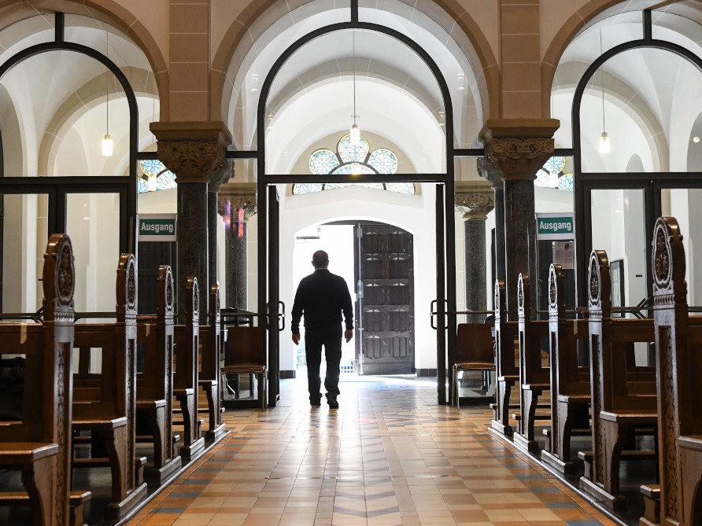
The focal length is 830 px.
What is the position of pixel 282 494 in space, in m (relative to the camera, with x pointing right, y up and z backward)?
(-0.33, -1.12, -4.01)

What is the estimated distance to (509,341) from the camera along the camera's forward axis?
622 cm

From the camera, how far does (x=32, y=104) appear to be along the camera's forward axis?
8.91 meters

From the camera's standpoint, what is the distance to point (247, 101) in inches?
331

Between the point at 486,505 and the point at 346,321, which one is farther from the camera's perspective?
the point at 346,321

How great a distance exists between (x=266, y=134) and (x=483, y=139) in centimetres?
238

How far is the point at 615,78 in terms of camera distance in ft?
27.9

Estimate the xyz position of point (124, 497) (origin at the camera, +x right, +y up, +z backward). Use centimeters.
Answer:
(-100, -103, -365)

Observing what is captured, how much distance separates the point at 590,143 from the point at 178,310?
4.38m

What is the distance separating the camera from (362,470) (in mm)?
4609

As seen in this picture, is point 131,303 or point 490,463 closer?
point 131,303

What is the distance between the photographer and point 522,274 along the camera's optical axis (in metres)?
5.65

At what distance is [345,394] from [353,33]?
457 centimetres

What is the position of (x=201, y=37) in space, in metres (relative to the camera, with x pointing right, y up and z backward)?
(-1.38, 2.08, -7.63)

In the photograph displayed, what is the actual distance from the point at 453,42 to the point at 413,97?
3.96 meters

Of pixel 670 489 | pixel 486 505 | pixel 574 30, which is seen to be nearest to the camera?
pixel 670 489

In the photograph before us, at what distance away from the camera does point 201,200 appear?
770cm

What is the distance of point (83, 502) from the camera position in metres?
3.22

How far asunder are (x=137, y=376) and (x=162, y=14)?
412 cm

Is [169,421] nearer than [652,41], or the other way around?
[169,421]

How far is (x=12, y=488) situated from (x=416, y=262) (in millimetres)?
10523

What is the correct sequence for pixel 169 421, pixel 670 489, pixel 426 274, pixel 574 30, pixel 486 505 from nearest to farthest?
pixel 670 489 < pixel 486 505 < pixel 169 421 < pixel 574 30 < pixel 426 274

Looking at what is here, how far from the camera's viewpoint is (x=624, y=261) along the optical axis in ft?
26.9
